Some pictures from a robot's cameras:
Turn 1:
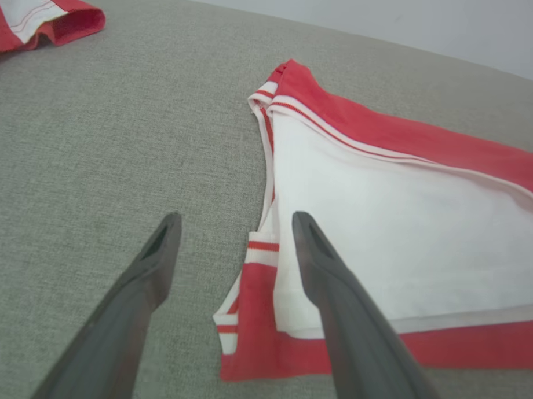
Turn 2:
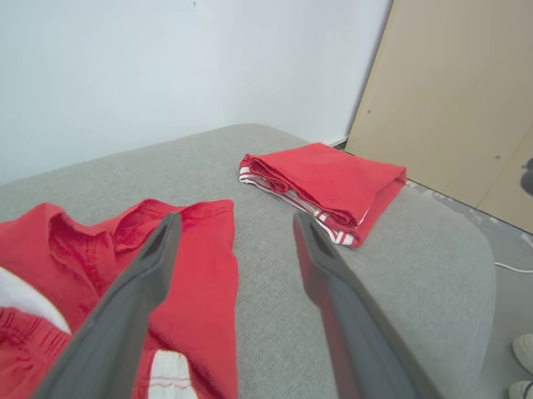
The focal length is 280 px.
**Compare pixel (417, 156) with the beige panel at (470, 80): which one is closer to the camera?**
beige panel at (470, 80)

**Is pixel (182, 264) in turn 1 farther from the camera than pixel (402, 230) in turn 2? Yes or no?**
no

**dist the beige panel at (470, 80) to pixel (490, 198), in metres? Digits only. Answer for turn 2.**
0.451

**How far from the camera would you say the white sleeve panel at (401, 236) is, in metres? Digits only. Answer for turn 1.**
0.163

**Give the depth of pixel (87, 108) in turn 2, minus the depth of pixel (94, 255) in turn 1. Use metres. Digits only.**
0.339

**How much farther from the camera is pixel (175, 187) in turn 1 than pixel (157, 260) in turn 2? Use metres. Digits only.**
0.078

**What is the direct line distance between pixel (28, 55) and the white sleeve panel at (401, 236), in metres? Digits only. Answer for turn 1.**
0.297

